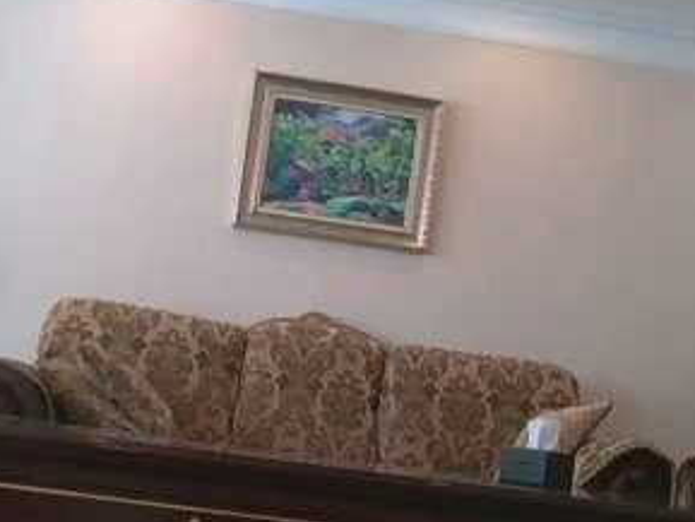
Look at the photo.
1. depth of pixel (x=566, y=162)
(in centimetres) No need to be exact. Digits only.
411
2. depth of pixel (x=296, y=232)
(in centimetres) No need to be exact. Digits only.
393
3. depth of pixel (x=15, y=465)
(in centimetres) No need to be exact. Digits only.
165
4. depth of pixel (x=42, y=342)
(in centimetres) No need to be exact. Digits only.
346
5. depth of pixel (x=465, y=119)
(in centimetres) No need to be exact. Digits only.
409
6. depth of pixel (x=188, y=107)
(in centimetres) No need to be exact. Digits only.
398
